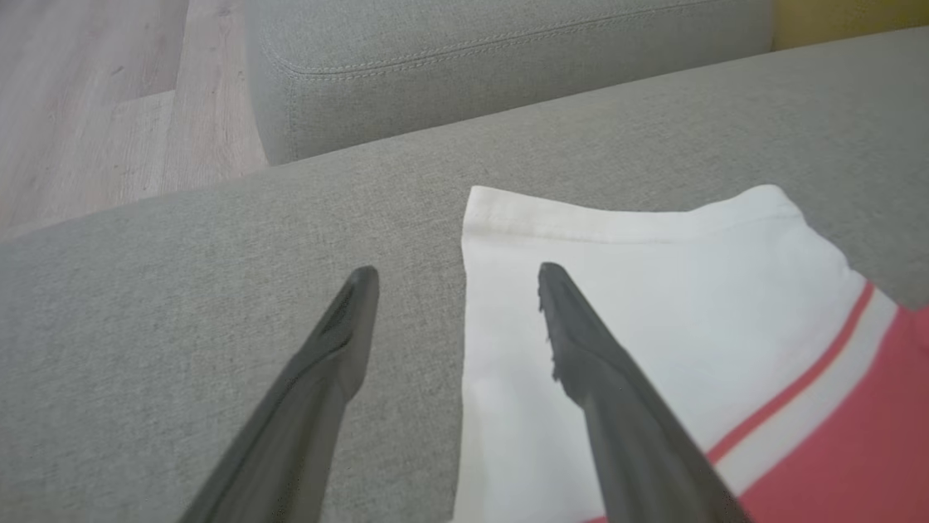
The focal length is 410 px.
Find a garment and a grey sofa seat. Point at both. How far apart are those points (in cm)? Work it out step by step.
Garment: at (827, 409), depth ≈ 11.9 cm
Grey sofa seat: at (429, 26), depth ≈ 33.6 cm
Gap across the image ≈ 26.9 cm
Depth gap = 33.6 − 11.9 = 21.7 cm
Straight-line distance = √(gap across the image² + depth gap²) = √(26.9² + 21.7²) = 34.6 cm
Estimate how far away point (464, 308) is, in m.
0.152
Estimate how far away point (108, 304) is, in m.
0.167
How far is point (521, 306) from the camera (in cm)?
15.1
